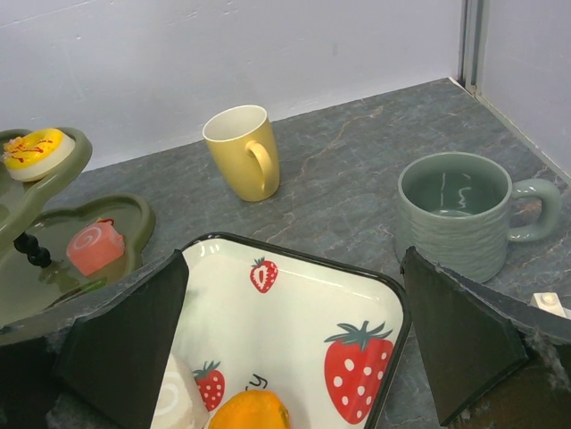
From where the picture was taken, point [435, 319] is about 4.5 inches away.
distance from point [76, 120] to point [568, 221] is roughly 28.1 inches
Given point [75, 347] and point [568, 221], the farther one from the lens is point [568, 221].
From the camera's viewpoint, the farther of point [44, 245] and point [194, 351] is point [44, 245].
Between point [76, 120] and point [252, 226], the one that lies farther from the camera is point [76, 120].
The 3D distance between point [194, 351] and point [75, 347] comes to 11.9 inches.
